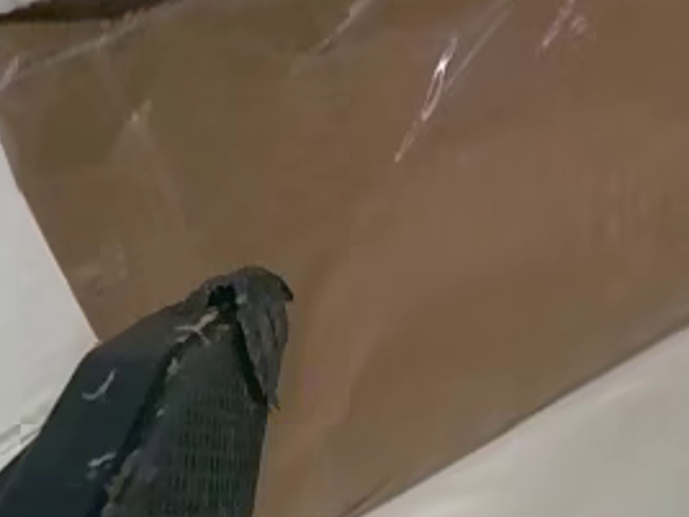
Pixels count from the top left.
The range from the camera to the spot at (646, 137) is 24.5 cm.
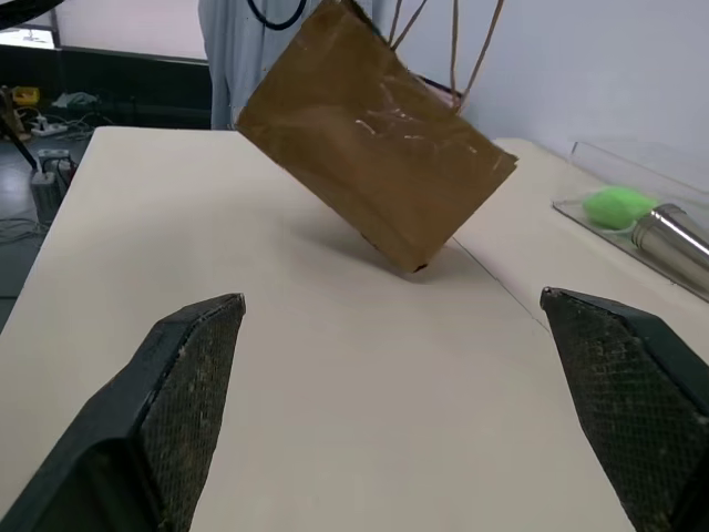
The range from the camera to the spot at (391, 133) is 34.4 cm.
